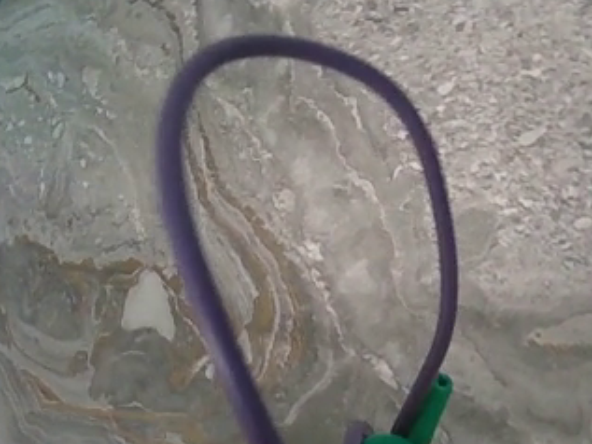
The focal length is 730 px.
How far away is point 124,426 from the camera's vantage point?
20.5cm

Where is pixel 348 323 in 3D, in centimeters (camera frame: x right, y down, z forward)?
(1.2, 2.3, 16.3)

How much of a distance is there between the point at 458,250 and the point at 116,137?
11.7 centimetres

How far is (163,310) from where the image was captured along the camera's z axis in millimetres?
201

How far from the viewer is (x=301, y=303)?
6.79 inches

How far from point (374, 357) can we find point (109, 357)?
8.9 centimetres

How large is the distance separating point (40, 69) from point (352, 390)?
0.157 m

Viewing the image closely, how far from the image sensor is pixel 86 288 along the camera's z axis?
222 millimetres

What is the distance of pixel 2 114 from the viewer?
0.261m

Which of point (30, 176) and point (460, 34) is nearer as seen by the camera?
point (460, 34)

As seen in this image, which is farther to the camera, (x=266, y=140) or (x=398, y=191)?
(x=266, y=140)

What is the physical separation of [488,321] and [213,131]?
0.300 feet

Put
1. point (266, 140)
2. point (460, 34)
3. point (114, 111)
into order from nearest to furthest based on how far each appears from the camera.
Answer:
point (460, 34) → point (266, 140) → point (114, 111)

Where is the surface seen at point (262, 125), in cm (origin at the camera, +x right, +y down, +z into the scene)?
(-0.8, -2.4, 18.6)

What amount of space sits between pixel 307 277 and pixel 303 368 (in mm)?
21

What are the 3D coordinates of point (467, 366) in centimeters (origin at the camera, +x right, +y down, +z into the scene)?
(3.5, 2.9, 14.5)

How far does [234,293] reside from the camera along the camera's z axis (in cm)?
18.6

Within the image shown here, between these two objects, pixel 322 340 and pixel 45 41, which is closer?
pixel 322 340

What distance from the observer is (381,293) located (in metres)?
0.159

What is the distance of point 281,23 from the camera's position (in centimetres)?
18.6

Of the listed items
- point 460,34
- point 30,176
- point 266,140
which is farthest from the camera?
point 30,176

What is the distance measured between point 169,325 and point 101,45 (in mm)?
91

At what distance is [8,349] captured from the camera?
0.243m
